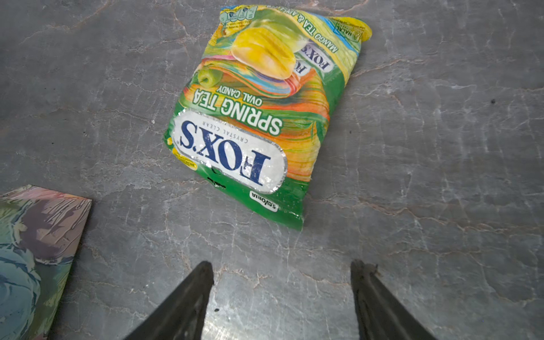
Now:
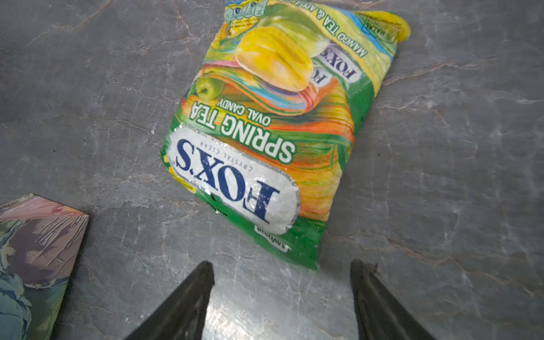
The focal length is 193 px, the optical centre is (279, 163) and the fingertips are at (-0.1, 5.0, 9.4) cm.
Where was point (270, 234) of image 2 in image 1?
[263, 196]
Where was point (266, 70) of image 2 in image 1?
[257, 62]
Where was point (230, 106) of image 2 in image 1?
[228, 91]
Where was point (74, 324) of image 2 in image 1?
[79, 301]
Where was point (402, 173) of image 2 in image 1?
[369, 146]
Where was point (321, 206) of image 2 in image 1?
[303, 169]
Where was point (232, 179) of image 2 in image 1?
[230, 151]
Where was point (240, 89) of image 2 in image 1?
[236, 78]
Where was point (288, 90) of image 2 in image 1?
[276, 78]
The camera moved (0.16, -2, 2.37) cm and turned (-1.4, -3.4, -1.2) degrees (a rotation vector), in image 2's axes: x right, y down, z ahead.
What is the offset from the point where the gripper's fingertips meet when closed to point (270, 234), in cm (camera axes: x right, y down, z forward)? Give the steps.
Same point in image 1: (263, 196)
Lens distortion: small
With the camera's turn undone = (263, 196) rotated by (1.4, 3.4, 1.2) degrees = (274, 191)
Parallax in y = 191 - 234 = -43 px
Pixels from centre = 191 - 163 = 28 px
Depth = (focal length × move down - pixels from centre × move ahead) / parallax = (193 × (-2) - 28 × 2.37) / (-43) = (-386 - 66.36) / (-43) = -452.36 / (-43) = 10.5 cm
Right of the camera ≈ -0.4 cm
Down from the camera ≈ 3.6 cm
From the fingertips = (right, down, depth) - fingertips = (-0.4, 3.6, 10.5) - (-0.1, 5.0, 9.4) = (-0.3, -1.4, 1.1) cm
If I closed now, would that point be between the fingertips? no
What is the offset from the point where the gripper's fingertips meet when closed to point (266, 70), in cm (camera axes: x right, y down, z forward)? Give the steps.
Same point in image 1: (257, 62)
Lens distortion: small, but non-square pixels can throw off triangulation
Estimated depth ≈ 11.1 cm
Right of the camera ≈ -0.7 cm
Down from the camera ≈ -5.0 cm
From the fingertips = (right, down, depth) - fingertips = (-0.7, -5.0, 11.1) - (-0.1, 5.0, 9.4) = (-0.6, -10.0, 1.7) cm
If I closed now, would that point be between the fingertips? no
